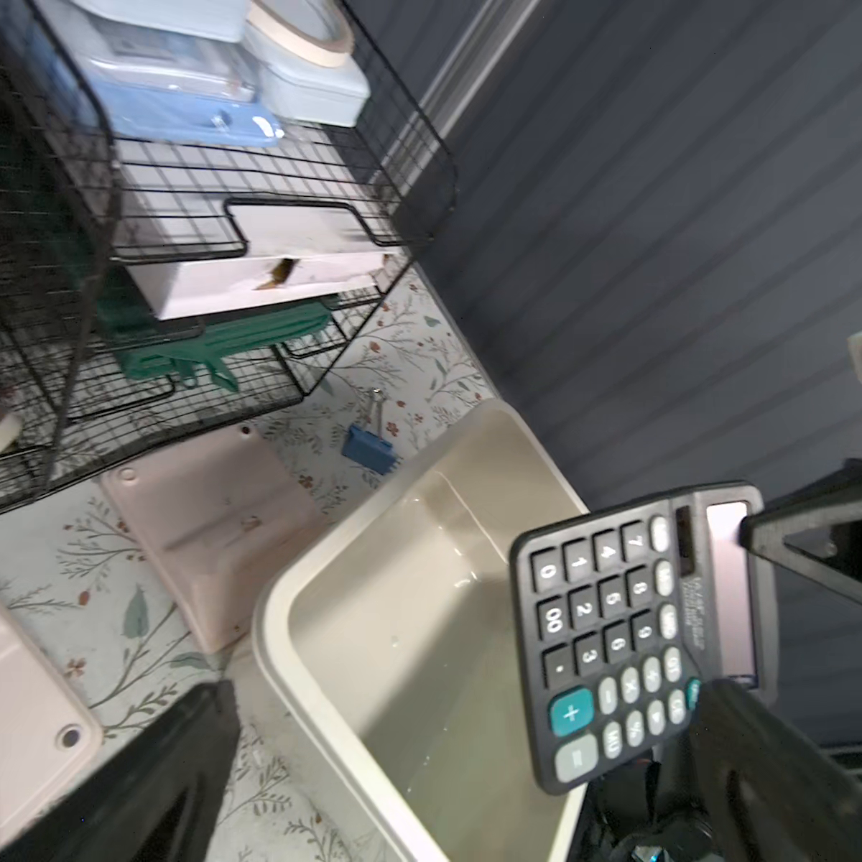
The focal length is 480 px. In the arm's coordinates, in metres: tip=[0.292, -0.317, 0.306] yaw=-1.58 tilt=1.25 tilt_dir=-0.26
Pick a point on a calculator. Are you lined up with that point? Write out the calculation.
Calculator: pixel (643, 597)
Going straight down, the gripper lands at: (149, 807)
Offset right in the picture: about 0.135 m
Offset up in the picture: about 0.065 m
Picture right, in the arm's axes = (cos(yaw), sin(yaw)) = (cos(-1.58), sin(-1.58)) = (-0.009, -1.000)
Picture up, in the arm's axes = (-sin(yaw), cos(yaw)) = (1.000, -0.009)
Move = offset right * picture right + offset up * picture up = 0.135 * (-0.009, -1.000) + 0.065 * (1.000, -0.009) = (0.064, -0.136) m
Target = tip + move = (0.292, -0.317) + (0.064, -0.136) = (0.356, -0.453) m
Distance to move = sqrt(0.064^2 + (-0.136)^2) = 0.150 m
Lined up (within 0.02 m)? 0.150 >= 0.02, so no
